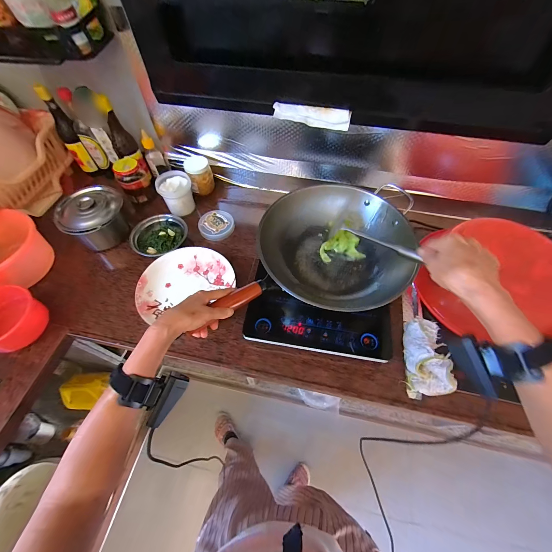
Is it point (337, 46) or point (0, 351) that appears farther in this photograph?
point (337, 46)

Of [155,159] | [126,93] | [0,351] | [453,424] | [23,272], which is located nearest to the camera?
[0,351]

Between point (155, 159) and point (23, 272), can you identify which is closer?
point (23, 272)

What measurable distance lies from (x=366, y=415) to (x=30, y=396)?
1187mm

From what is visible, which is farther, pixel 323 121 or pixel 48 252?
pixel 48 252

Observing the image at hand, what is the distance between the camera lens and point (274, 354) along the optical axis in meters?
0.57

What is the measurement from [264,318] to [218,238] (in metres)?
0.30

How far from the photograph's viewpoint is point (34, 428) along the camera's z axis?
1.04m

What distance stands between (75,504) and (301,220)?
23.51 inches

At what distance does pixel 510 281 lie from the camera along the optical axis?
0.56m

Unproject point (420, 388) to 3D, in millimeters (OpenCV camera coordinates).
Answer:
(298, 231, 525)

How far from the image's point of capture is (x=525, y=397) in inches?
10.12

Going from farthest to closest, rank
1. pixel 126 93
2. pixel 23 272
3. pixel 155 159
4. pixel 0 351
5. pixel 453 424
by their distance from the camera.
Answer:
1. pixel 453 424
2. pixel 155 159
3. pixel 126 93
4. pixel 23 272
5. pixel 0 351

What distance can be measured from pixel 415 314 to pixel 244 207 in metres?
0.58

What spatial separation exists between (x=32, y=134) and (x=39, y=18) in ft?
1.07

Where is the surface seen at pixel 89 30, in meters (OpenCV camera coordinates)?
(-0.386, -0.508, 0.527)

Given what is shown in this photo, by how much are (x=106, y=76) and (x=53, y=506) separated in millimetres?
924

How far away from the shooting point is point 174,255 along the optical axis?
2.198ft

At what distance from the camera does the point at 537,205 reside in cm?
74.9

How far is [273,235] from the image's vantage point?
59.8 cm

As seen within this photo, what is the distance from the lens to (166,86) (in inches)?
24.89

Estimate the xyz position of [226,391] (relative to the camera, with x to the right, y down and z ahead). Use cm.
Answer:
(-31.3, 73.0, 160.8)

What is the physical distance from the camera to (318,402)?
1088mm
